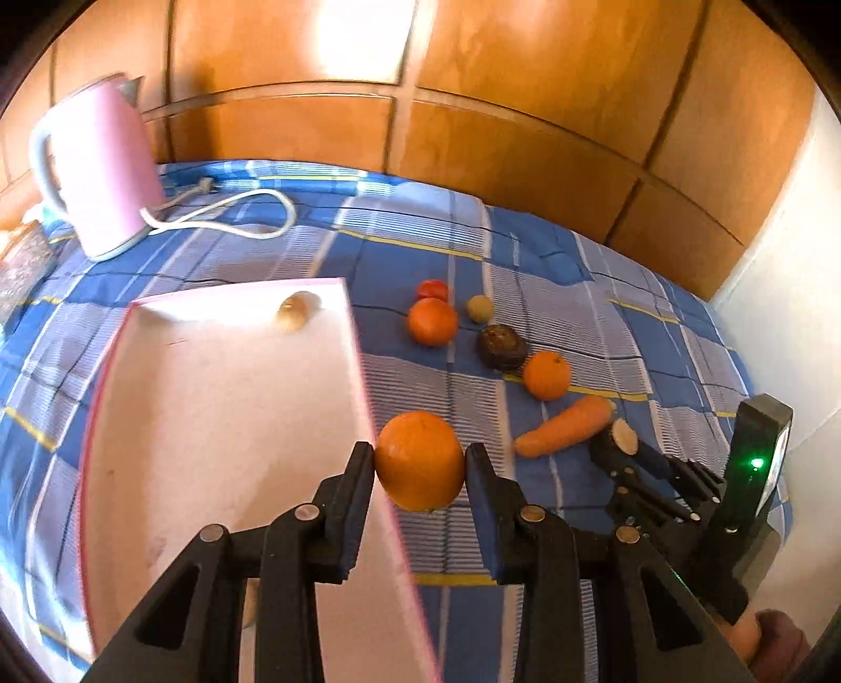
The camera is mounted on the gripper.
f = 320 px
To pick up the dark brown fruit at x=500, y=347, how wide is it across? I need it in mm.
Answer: 42 millimetres
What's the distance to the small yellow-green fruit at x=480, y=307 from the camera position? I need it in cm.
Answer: 27.8 centimetres
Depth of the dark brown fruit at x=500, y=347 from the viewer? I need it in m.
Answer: 0.248 metres
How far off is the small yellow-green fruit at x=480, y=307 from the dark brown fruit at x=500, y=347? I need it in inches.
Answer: 1.9 inches
